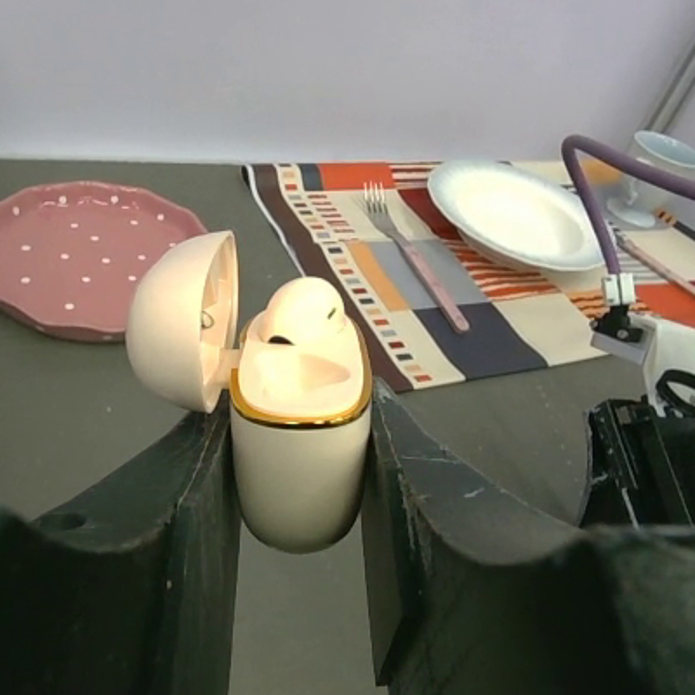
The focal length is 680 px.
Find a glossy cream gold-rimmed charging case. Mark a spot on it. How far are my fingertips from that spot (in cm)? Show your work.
Where the fingertips would meet: at (301, 394), depth ~ 14.9 cm
Glossy cream gold-rimmed charging case: at (297, 393), depth ~ 10.8 cm
Ahead = object depth - fingertip depth = 10.8 - 14.9 = -4.1 cm
Right of the fingertips ~ -0.1 cm
Down from the fingertips ~ -0.5 cm
Straight-line distance = sqrt(ahead**2 + right**2 + down**2) = sqrt((-4.1)**2 + (-0.1)**2 + (-0.5)**2) = 4.1 cm
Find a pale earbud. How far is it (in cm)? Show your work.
Position in the image: (306, 313)
Edge pixels: (266, 311), (343, 311)
Apparent span = 343 - 266 = 77 px
Physical span ~ 1.5 cm
Depth = focal length * physical span / apparent span = 680 * 1.5 / 77 = 13.2 cm
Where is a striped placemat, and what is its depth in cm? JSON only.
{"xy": [529, 315], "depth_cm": 64.3}
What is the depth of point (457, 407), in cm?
52.9
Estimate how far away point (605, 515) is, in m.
0.375
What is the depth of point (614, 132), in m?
0.958
